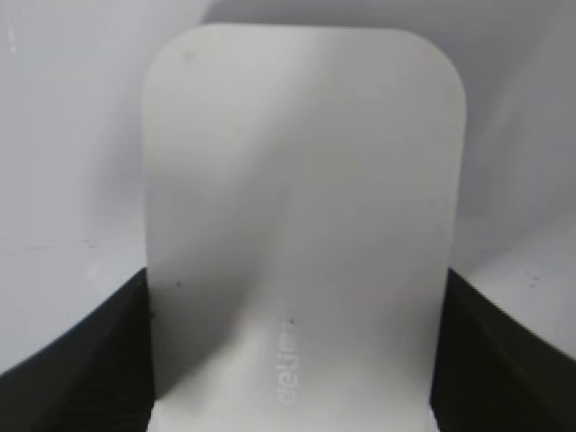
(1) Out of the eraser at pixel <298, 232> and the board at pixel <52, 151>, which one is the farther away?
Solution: the board
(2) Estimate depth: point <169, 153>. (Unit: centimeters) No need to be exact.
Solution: ~10cm
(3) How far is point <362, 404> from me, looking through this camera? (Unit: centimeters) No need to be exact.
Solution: ~11cm
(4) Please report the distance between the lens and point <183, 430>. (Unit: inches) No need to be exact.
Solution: ~4in
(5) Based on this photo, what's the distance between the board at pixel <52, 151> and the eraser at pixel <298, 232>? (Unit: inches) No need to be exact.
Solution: ~3in
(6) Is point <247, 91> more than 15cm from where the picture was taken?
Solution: no
